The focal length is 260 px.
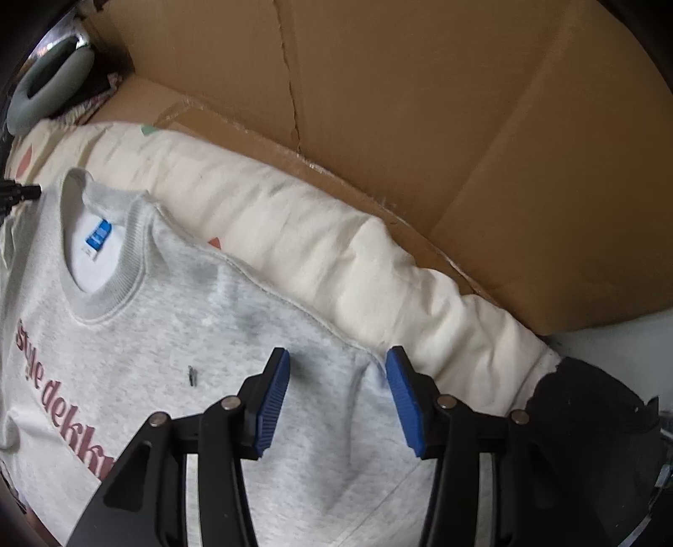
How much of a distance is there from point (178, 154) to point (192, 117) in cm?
10.6

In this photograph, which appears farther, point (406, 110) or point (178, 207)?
point (178, 207)

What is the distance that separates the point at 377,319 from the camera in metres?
0.126

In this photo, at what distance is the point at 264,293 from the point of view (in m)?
0.125

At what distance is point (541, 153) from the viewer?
0.062m

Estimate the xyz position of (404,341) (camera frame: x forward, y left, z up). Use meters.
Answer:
(0.124, -0.033, -0.027)

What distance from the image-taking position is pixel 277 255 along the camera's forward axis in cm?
13.8

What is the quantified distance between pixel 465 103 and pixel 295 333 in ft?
0.417

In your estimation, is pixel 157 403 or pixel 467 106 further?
pixel 157 403

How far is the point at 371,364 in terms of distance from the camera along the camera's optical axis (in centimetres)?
12.0

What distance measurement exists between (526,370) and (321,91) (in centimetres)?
21.9

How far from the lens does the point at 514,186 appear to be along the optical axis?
81 mm

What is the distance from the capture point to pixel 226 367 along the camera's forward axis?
119mm

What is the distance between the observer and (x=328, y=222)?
145 mm

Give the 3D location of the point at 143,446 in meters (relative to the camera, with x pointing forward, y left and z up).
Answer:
(0.049, 0.057, -0.047)

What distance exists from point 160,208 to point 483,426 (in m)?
0.202

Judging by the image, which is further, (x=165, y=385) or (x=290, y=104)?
(x=290, y=104)

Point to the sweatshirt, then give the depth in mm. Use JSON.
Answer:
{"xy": [210, 358], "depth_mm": 120}
